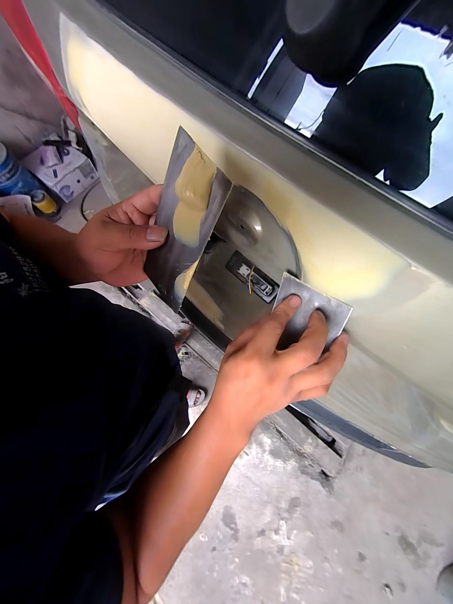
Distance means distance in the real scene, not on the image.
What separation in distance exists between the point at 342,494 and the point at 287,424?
42.9cm

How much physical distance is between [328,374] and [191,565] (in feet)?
4.758

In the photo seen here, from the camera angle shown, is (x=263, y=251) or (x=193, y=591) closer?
(x=263, y=251)

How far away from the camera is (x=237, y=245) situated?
10.38 inches

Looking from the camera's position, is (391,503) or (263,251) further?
(391,503)

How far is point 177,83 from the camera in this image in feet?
0.668

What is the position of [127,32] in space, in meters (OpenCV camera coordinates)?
(-0.104, -0.282, 0.218)

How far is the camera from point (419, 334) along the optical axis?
180 mm

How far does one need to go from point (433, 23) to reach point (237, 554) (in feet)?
6.081

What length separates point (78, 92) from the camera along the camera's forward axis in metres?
0.298

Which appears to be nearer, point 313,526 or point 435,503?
point 313,526

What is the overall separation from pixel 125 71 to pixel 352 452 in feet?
5.520

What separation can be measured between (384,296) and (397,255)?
3.6cm

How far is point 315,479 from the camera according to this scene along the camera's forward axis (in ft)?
3.679

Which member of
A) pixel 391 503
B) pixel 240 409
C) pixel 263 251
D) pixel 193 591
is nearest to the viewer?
pixel 240 409

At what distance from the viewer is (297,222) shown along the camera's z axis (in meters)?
0.189

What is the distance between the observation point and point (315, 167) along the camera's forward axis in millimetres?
172

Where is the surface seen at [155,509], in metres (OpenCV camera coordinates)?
(-0.073, 0.211, 0.212)

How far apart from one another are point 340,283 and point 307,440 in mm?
1304

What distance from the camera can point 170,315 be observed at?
1.324 metres

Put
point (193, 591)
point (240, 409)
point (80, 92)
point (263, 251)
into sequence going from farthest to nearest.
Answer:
point (193, 591) > point (80, 92) > point (263, 251) > point (240, 409)

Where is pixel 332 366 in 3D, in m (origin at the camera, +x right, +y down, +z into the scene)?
(0.098, 0.060, 0.192)

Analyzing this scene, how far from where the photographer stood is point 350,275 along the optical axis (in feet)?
0.613
